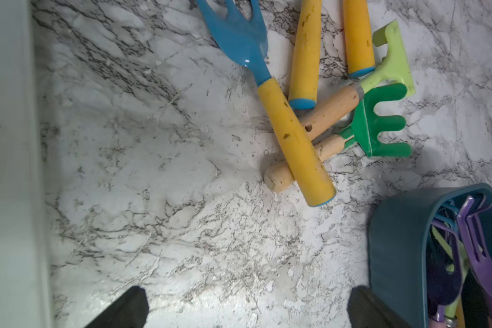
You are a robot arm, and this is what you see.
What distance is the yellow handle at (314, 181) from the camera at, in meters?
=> approx. 0.169 m
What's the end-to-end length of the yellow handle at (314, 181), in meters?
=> approx. 0.098 m
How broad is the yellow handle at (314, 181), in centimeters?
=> approx. 2.2 cm
